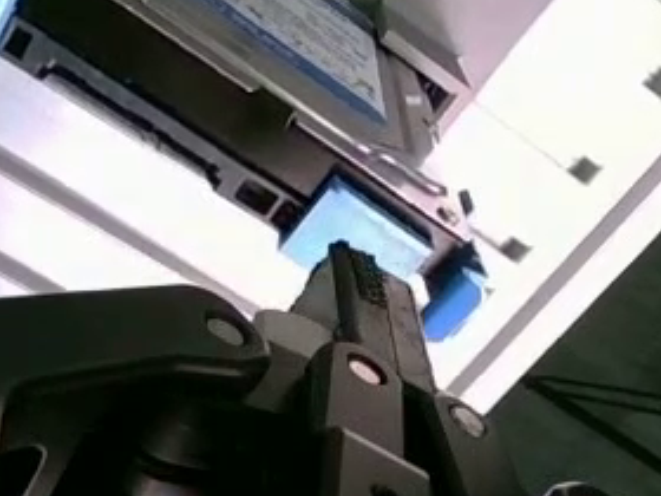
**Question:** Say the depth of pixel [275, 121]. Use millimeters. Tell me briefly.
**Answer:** It's about 188 mm away.

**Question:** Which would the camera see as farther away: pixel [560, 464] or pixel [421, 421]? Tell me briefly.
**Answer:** pixel [560, 464]

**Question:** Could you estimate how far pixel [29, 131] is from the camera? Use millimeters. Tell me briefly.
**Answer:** The depth is 347 mm.

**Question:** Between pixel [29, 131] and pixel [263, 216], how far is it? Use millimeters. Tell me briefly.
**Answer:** The distance is about 183 mm.

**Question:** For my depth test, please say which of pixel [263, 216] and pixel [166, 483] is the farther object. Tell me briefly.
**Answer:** Pixel [263, 216] is the farther one.

